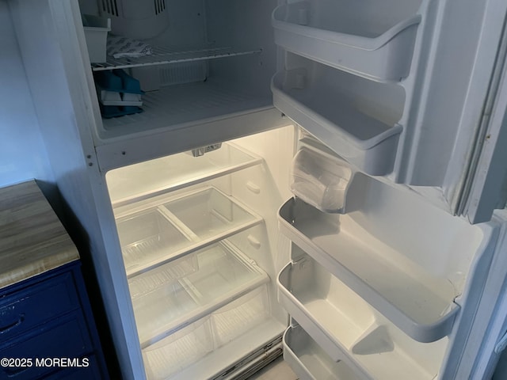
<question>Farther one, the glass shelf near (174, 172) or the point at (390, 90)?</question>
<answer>the glass shelf near (174, 172)</answer>
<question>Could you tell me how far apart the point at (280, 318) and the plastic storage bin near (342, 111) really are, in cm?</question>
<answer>133.6 centimetres</answer>
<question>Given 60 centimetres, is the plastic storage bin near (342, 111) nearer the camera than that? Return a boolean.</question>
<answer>false</answer>
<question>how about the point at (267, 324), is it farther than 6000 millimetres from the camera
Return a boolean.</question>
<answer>false</answer>
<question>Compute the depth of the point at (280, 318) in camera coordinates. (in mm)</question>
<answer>2448 millimetres</answer>
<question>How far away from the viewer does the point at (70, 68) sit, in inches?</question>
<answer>53.1 inches</answer>
